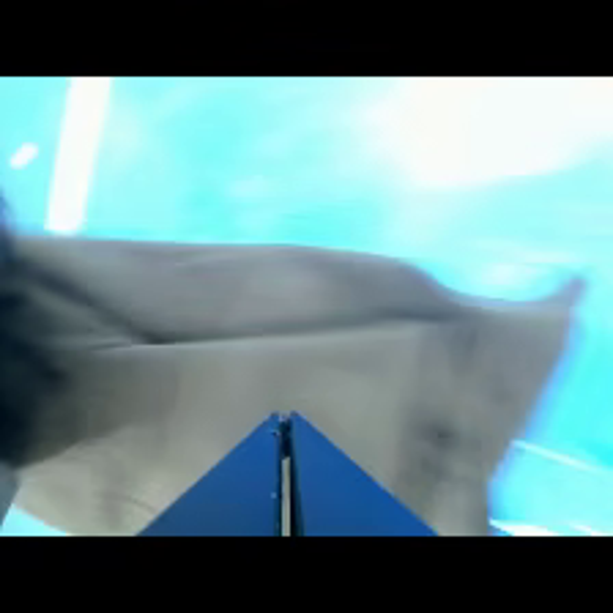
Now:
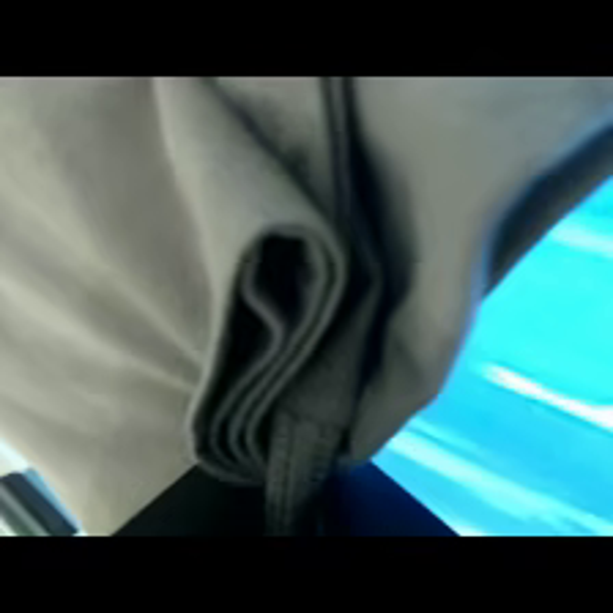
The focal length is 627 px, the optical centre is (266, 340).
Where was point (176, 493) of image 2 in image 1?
on the gripper
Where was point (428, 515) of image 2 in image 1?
on the gripper
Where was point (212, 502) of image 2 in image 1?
on the gripper
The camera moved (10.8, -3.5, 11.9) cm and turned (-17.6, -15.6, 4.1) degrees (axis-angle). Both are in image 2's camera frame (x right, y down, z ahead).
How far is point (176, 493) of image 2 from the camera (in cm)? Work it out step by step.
In image 1: it moves with the camera, so can't triangulate
Depth: about 11.4 cm
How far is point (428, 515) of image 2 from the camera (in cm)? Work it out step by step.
In image 1: it moves with the camera, so can't triangulate
Depth: about 10.6 cm
